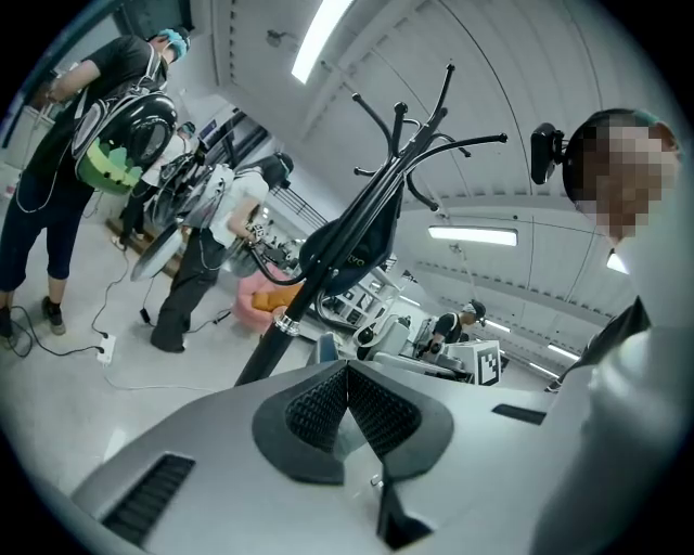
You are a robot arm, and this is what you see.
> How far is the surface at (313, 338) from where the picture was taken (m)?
It's roughly 2.76 metres from the lens.
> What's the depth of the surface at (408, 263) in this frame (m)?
Roughly 3.90 metres from the viewpoint.
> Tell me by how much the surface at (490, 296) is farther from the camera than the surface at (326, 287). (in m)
2.43 metres farther.
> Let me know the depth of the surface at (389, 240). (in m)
About 0.31 metres from the camera.
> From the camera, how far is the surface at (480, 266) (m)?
Maybe 2.47 metres.
